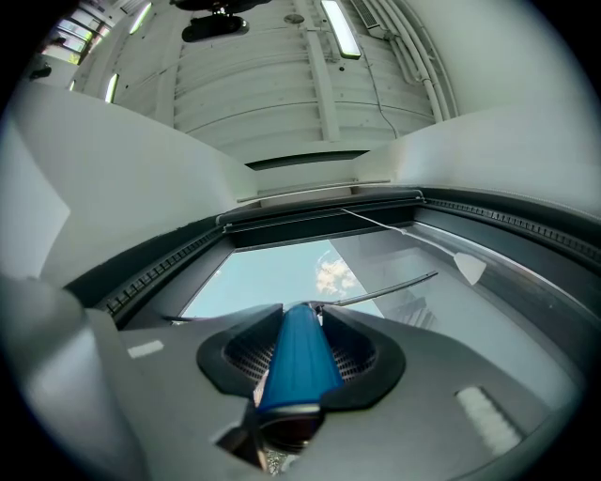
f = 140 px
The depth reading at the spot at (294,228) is 39.9 cm.
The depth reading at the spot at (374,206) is 38.3 cm.
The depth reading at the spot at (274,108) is 109.5 cm.
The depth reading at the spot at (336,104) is 114.2 cm.
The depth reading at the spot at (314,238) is 43.5 cm.
